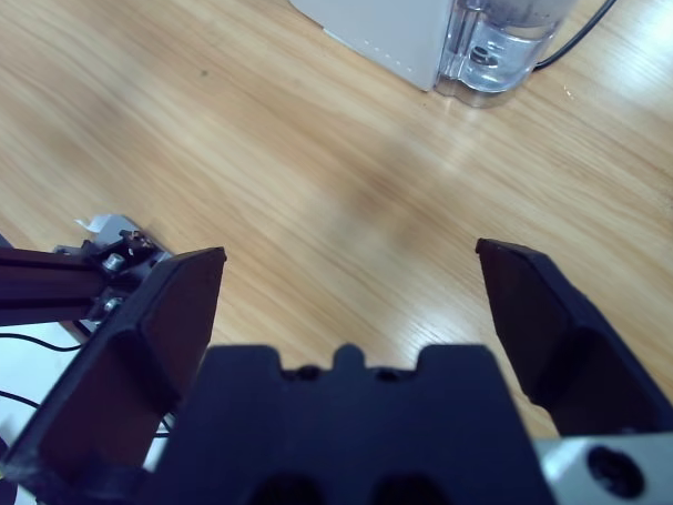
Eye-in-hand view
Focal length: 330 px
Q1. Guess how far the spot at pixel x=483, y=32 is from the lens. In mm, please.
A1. 225 mm

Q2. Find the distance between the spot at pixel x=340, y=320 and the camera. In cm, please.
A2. 30 cm

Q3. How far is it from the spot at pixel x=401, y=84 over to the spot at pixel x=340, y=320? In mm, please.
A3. 230 mm

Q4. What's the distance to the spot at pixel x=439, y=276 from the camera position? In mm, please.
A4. 293 mm

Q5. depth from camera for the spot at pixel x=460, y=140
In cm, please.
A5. 30 cm

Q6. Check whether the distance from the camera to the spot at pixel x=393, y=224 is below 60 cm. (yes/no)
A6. yes

